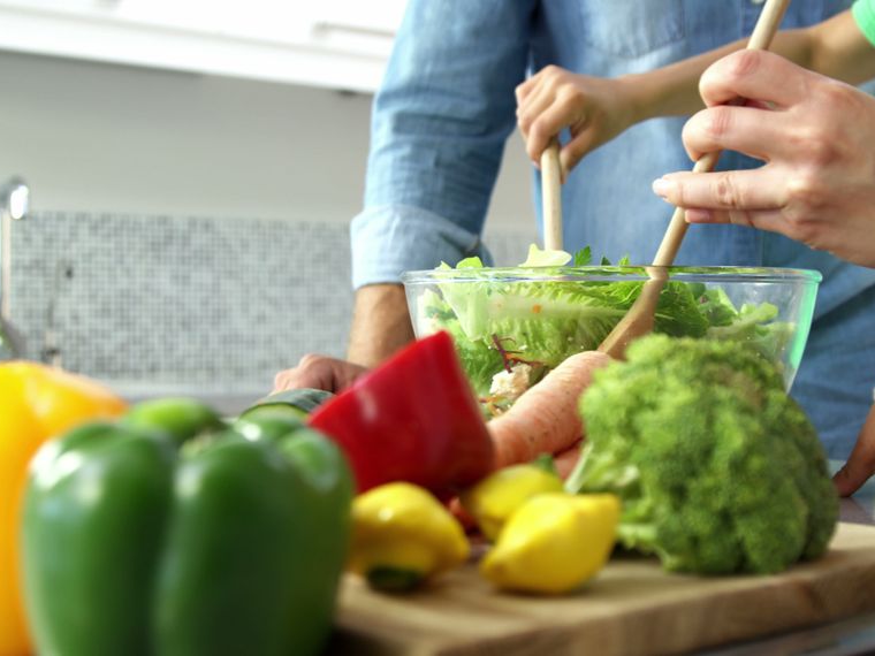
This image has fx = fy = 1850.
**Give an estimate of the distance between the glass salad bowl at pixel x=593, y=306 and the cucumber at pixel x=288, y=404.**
9.5 inches

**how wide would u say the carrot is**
1.5 inches

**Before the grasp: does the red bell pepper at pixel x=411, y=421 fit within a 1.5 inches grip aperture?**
no

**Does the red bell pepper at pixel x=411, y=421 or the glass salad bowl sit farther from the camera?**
the glass salad bowl

